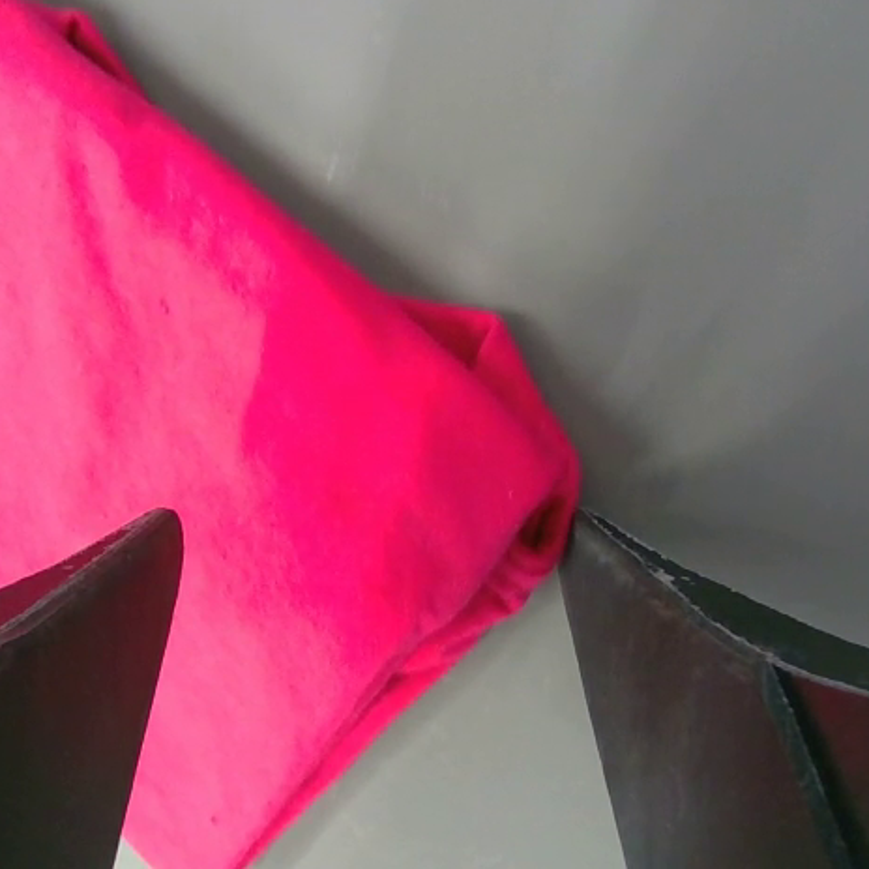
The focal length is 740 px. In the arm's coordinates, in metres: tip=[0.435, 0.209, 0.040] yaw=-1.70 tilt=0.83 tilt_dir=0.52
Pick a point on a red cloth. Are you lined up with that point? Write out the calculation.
Red cloth: pixel (115, 336)
Where the gripper would land if it went straight down: (378, 520)
Error right in the picture: about -0.080 m
Error up in the picture: about 0.033 m
Picture right, in the arm's axes = (cos(yaw), sin(yaw)) = (cos(-1.70), sin(-1.70)) = (-0.129, -0.992)
Picture up, in the arm's axes = (-sin(yaw), cos(yaw)) = (0.992, -0.129)
Move = error right * picture right + error up * picture up = -0.080 * (-0.129, -0.992) + 0.033 * (0.992, -0.129) = (0.043, 0.075) m
Goal = tip + move = (0.435, 0.209) + (0.043, 0.075) = (0.478, 0.284) m
Length of the move = sqrt(0.043^2 + 0.075^2) = 0.086 m
Lined up (within 0.02 m)? 0.086 >= 0.02, so no
